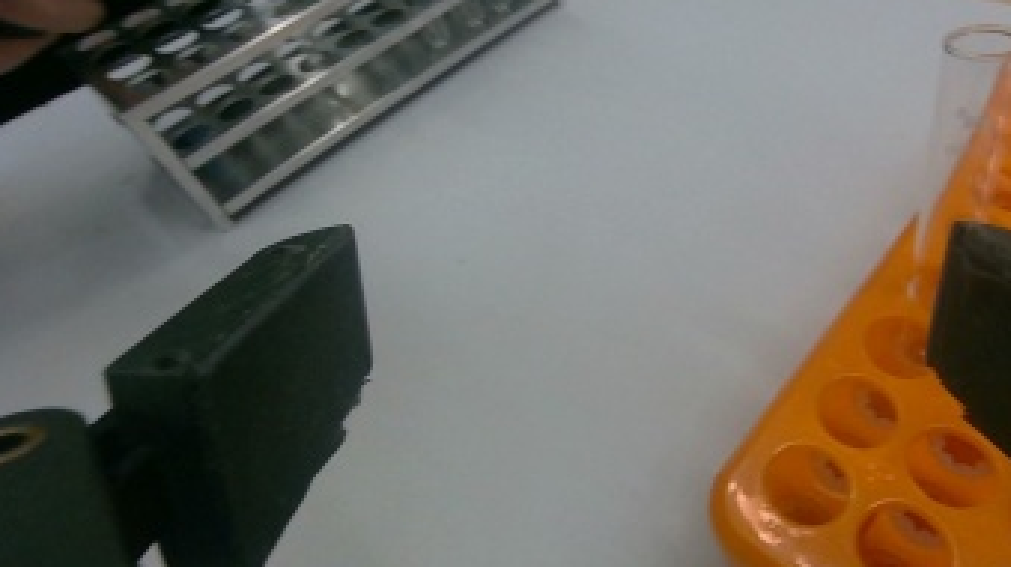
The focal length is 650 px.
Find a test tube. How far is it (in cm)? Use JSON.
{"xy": [985, 46], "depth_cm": 13.5}
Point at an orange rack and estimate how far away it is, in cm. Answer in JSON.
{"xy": [881, 520], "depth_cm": 13.9}
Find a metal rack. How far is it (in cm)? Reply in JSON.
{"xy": [249, 70], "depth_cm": 31.0}
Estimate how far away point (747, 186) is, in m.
0.28
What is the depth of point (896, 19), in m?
0.34
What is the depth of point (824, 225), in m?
0.26
